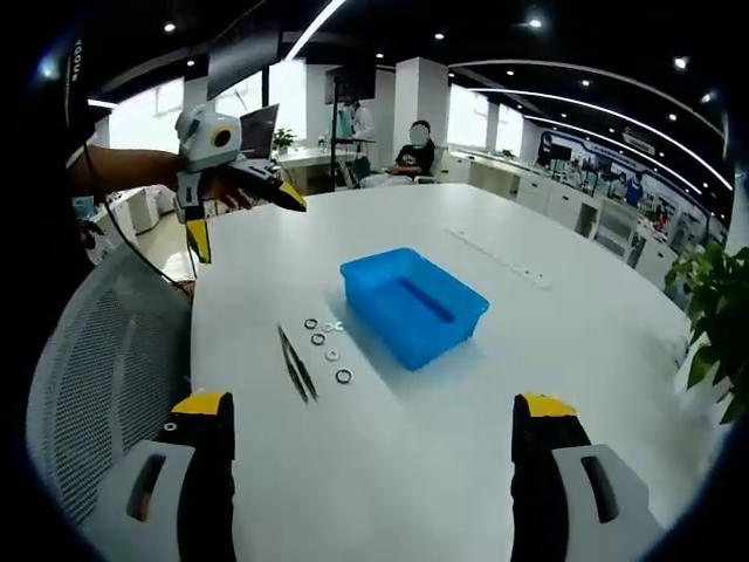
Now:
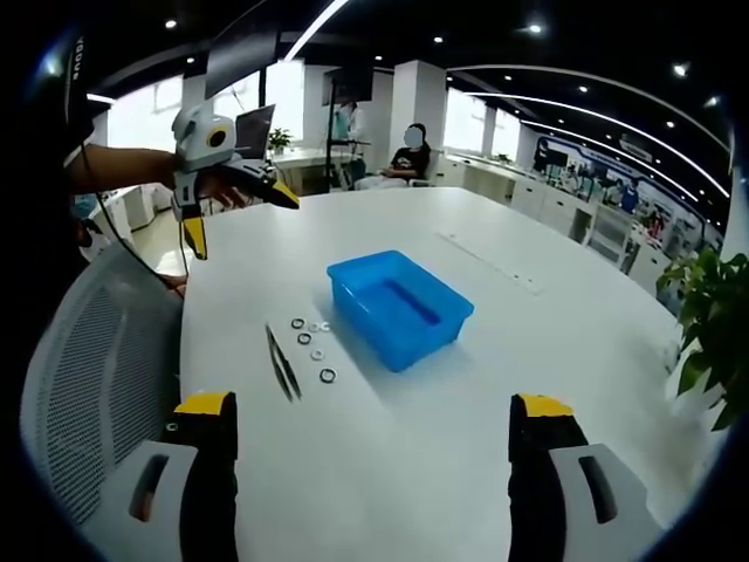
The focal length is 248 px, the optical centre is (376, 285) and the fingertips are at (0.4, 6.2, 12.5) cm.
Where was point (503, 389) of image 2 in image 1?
[513, 387]
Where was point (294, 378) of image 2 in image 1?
[310, 379]
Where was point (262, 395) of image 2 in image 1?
[276, 397]
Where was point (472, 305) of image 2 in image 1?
[487, 301]
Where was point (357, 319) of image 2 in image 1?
[372, 317]
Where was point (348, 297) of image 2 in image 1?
[362, 296]
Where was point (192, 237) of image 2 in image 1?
[195, 239]
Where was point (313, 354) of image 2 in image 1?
[327, 354]
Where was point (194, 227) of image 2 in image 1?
[198, 230]
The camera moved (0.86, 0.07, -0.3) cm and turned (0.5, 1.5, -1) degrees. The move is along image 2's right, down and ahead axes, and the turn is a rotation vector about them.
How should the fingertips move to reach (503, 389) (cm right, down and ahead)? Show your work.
Match in image 1: (513, 387)
Lens distortion: too large to triangulate
Depth ≈ 24.3 cm
Right of the camera ≈ 14.8 cm
Down from the camera ≈ 12.0 cm
From the fingertips = (right, down, depth) - fingertips = (14.8, 12.0, 24.3) - (0.4, 6.2, 12.5) = (14.4, 5.8, 11.8) cm
Between the fingers? no
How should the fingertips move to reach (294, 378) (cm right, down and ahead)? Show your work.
Match in image 1: (310, 379)
Lens distortion: small
Corrected for the turn = (310, 379) rotated by (-0.5, -1.5, 1) degrees = (301, 381)
Shift in x = 301 - 294 = 7 px, too small to triangulate
Depth ≈ 24.4 cm
Right of the camera ≈ -8.8 cm
Down from the camera ≈ 10.0 cm
From the fingertips = (right, down, depth) - fingertips = (-8.8, 10.0, 24.4) - (0.4, 6.2, 12.5) = (-9.2, 3.8, 11.9) cm
Between the fingers? no
